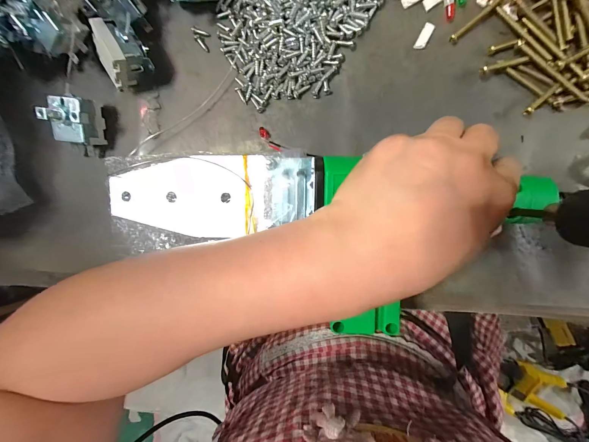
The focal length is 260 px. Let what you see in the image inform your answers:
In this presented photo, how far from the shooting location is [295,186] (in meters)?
0.18

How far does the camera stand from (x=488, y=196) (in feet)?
0.39

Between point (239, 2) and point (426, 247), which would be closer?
point (426, 247)

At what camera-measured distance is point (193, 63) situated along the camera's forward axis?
0.21 m

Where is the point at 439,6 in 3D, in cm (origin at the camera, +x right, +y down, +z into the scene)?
(10.4, -15.3, 18.4)

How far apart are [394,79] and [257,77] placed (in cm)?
10.6

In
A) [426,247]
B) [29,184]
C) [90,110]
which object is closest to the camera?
[426,247]

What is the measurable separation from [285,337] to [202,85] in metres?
0.27

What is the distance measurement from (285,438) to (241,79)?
24.6 centimetres

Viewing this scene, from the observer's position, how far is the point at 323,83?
0.654 feet

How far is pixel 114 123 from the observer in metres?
0.23

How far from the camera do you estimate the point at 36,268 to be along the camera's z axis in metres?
0.27

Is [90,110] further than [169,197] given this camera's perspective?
Yes

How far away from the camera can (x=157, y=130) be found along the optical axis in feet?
0.72

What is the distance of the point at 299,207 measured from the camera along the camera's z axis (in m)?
0.18

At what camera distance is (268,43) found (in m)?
0.20

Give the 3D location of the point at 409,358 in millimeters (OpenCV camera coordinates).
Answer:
(114, 136, 256)

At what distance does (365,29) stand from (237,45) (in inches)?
3.88

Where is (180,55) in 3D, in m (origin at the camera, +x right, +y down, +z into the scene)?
(-0.095, -0.137, 0.214)

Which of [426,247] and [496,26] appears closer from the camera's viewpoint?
[426,247]

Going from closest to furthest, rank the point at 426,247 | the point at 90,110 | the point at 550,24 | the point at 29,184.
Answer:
the point at 426,247 < the point at 550,24 < the point at 90,110 < the point at 29,184

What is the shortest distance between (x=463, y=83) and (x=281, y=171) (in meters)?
0.15

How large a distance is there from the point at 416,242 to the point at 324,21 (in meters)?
0.18
